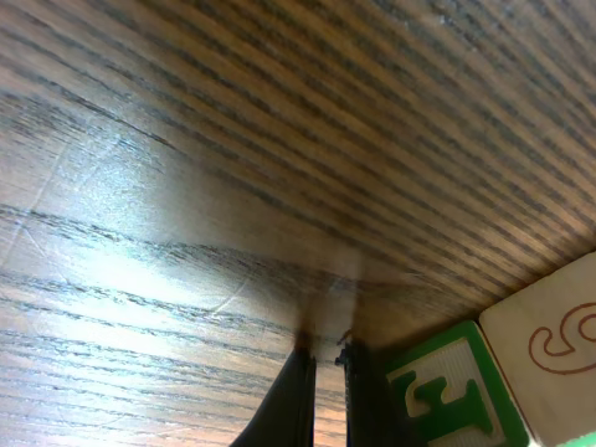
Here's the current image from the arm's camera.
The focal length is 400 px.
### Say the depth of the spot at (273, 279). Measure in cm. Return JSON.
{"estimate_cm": 8.0}

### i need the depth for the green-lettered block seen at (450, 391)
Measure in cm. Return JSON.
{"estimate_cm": 8.1}

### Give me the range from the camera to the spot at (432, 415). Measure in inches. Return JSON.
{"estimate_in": 3.2}

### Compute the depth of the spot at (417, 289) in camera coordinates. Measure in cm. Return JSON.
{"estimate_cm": 8.3}

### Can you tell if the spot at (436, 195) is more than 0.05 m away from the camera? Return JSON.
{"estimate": true}

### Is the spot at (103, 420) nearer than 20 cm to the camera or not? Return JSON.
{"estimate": true}

